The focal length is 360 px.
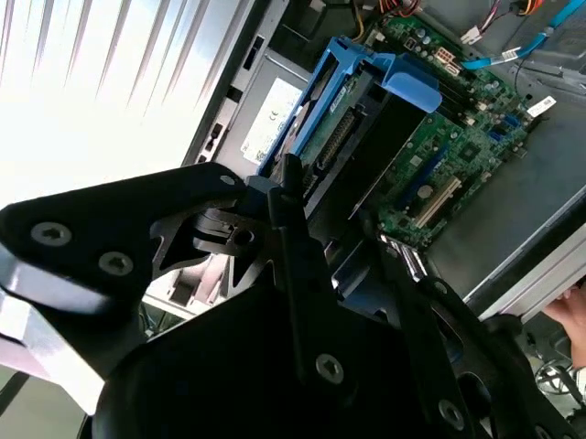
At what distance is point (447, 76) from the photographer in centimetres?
42.5

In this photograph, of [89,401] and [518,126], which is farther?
[518,126]

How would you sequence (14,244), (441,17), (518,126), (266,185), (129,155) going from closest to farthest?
(14,244), (266,185), (441,17), (518,126), (129,155)

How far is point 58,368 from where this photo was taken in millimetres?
67

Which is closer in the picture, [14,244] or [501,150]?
[14,244]

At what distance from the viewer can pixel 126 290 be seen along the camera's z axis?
0.066 m

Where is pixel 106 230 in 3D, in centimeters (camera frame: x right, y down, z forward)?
(-3.9, 0.3, 7.5)

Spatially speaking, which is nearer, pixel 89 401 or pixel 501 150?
pixel 89 401

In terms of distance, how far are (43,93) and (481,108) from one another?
0.552 m

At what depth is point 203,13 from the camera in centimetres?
41.7

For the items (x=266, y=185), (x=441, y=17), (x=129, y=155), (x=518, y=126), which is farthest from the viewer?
(x=129, y=155)

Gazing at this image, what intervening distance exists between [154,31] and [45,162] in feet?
0.831

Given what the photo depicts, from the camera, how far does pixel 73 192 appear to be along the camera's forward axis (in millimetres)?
79

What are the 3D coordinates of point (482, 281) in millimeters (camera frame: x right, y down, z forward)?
(209, 70, 395)

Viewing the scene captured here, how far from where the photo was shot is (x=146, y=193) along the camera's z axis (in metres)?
0.089

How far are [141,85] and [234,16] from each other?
0.484 ft

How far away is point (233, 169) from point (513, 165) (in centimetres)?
36.2

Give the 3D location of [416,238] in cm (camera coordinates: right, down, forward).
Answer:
(18.5, 3.1, 53.9)

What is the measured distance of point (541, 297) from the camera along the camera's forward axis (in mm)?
620

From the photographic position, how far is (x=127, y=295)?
66 mm

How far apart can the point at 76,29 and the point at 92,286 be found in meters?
0.488

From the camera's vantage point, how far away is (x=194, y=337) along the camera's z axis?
67mm

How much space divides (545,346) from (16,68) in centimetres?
224.8
